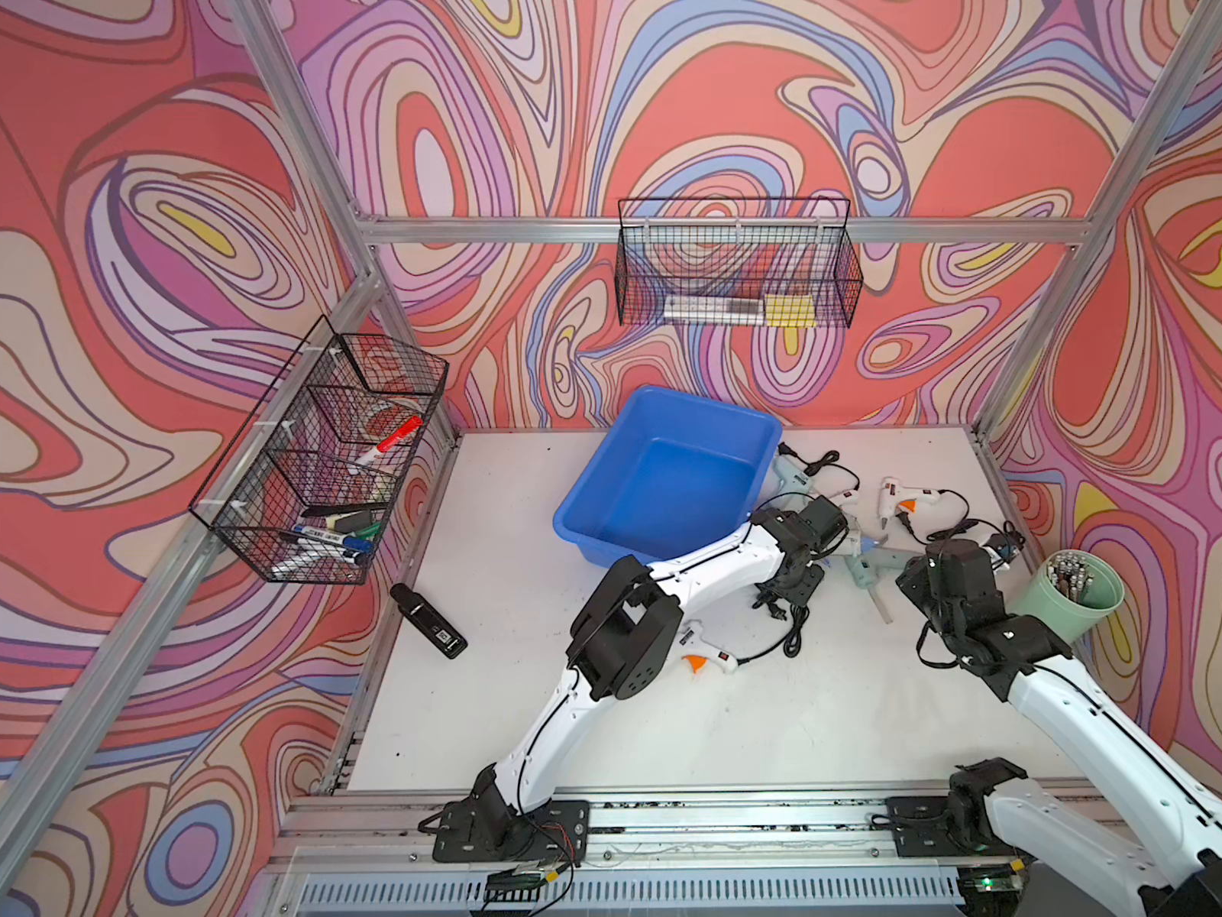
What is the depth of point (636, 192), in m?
0.899
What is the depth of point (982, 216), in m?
0.926
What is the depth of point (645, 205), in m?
0.909
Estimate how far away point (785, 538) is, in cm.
70.1
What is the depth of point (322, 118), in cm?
79.3
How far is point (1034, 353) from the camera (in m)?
1.086
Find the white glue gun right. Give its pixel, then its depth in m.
(933, 511), 1.090 m
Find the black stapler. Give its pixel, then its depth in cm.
(451, 644), 89.1 cm
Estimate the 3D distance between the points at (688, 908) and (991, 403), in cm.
109.1
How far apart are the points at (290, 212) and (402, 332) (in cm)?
27.5
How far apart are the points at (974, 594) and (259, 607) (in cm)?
88.1
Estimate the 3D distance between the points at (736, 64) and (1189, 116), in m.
0.620
